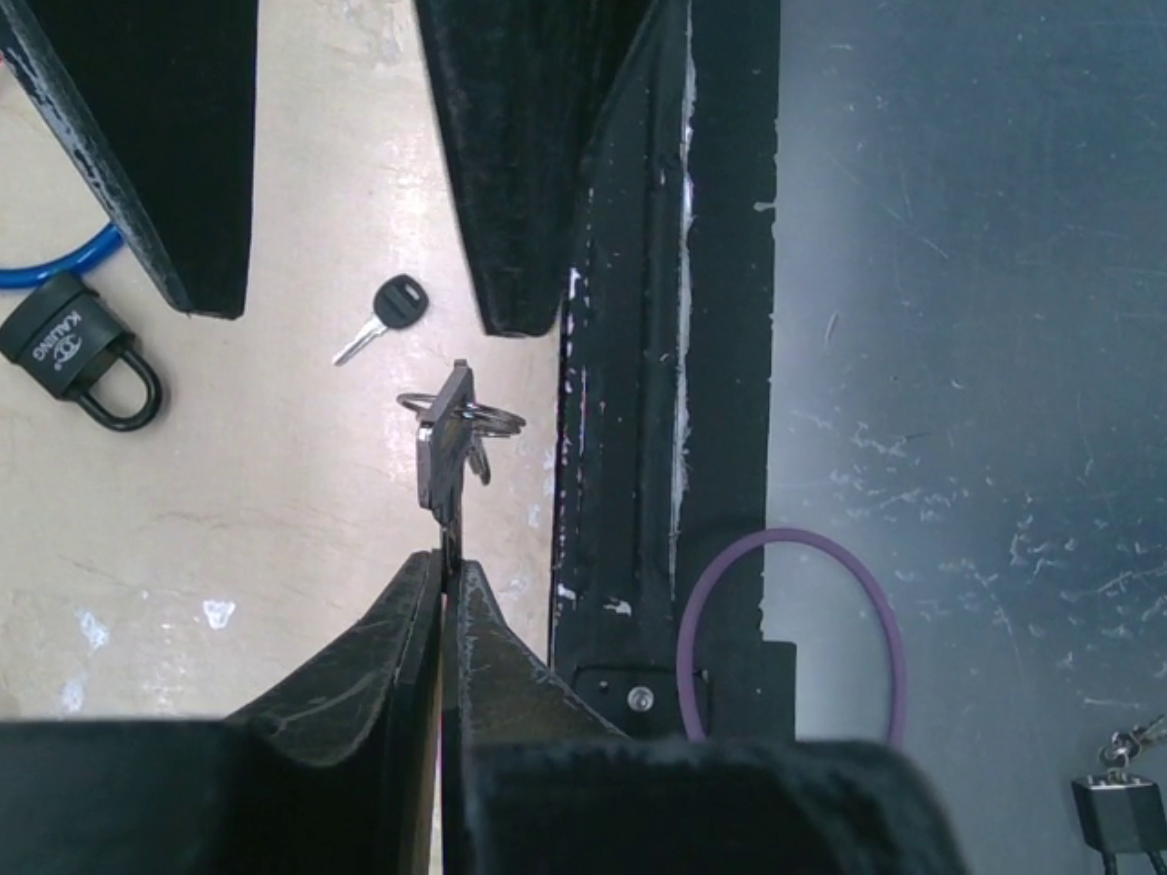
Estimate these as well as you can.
1. Is the black padlock at (64, 338)'s width under 8.1 centimeters?
yes
2. How long does the black padlock at (64, 338) measure from end to end? Give it in centimeters.
about 8.9 centimeters
